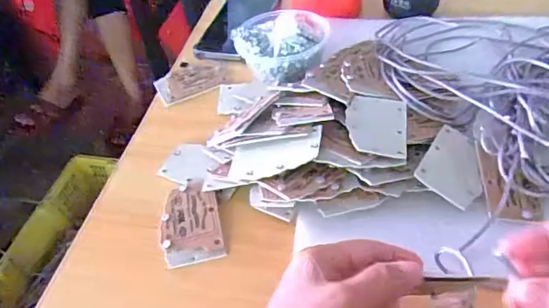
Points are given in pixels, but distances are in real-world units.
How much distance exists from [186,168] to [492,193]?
0.28 meters

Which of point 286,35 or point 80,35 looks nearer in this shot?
point 286,35

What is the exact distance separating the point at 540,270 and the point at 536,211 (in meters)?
0.17

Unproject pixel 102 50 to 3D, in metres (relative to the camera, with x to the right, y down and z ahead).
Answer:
(-0.509, -0.308, 1.403)

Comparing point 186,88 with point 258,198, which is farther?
point 186,88

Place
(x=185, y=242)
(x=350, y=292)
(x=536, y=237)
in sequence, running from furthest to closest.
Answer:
(x=185, y=242), (x=350, y=292), (x=536, y=237)

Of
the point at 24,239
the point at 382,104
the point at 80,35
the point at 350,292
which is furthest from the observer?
the point at 80,35

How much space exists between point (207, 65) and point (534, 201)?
15.37 inches

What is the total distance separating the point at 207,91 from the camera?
22.11 inches

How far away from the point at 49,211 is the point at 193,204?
77.0cm

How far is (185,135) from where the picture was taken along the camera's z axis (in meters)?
0.51

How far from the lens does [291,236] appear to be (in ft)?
1.33

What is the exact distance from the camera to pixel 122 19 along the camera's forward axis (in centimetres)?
140.1

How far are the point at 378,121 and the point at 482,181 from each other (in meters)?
0.10

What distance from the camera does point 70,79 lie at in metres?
1.36

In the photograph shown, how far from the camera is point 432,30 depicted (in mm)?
590

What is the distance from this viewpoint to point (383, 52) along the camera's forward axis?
0.55 metres

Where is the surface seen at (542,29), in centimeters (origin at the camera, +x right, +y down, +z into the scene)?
(32.0, -14.9, 56.4)

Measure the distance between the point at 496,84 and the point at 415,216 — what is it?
0.615 feet

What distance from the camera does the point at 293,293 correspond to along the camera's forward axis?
0.28 m

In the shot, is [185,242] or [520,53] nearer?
[185,242]

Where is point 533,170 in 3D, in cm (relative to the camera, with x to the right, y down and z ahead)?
(22.4, 1.4, 40.8)

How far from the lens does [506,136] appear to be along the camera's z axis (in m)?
0.43
